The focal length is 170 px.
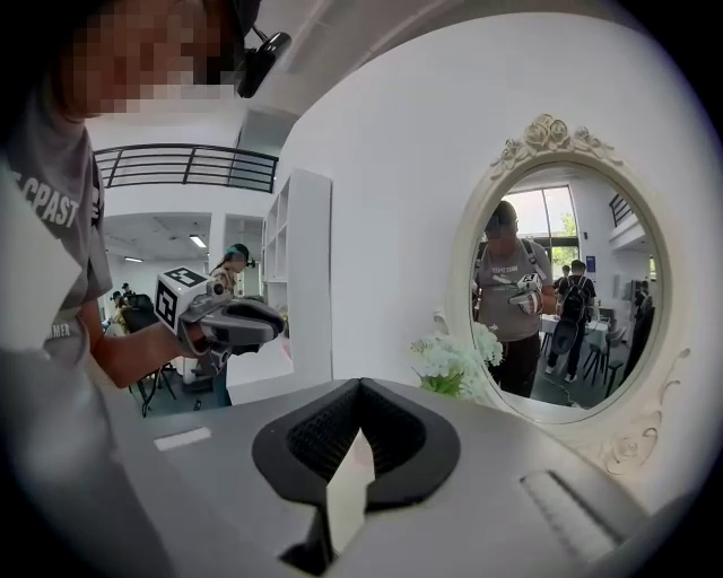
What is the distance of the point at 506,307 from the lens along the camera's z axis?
13.55 inches

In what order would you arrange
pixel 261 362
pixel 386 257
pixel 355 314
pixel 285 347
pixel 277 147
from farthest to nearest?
pixel 277 147, pixel 285 347, pixel 261 362, pixel 355 314, pixel 386 257

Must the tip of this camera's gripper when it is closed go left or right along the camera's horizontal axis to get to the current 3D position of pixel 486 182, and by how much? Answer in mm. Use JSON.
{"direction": "right", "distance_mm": 300}

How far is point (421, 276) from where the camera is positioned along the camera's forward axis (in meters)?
0.53

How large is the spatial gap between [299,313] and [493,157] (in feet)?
3.49

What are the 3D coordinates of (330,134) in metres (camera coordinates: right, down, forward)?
(-0.247, -1.187, 1.023)

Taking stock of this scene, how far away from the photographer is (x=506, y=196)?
0.30 meters

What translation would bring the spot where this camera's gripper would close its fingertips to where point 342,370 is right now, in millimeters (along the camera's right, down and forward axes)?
(-111, 424, 846)

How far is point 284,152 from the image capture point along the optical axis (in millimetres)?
2220

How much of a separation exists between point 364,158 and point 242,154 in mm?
3709

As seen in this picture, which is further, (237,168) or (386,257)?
(237,168)

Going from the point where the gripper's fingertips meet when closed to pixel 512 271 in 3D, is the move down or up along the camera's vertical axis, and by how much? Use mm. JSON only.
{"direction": "up", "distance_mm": 98}

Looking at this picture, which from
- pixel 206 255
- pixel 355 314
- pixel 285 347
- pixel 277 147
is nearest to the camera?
pixel 355 314

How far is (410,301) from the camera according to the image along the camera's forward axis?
0.57 meters

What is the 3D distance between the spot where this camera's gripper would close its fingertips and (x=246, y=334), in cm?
15.5

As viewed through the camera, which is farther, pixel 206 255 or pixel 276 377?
pixel 206 255

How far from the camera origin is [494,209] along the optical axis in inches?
12.31

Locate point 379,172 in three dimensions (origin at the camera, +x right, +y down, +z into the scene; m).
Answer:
(0.071, -0.522, 0.663)

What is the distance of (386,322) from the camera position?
2.183 ft

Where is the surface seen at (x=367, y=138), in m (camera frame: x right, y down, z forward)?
(0.025, -0.786, 0.708)

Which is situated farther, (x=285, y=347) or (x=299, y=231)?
(x=285, y=347)

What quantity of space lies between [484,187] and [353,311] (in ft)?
2.34

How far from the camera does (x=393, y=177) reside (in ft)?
1.98

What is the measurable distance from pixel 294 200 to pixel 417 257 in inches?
30.75

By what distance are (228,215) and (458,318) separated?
3765 mm

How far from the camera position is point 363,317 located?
783 millimetres

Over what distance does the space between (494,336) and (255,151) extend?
4.60m
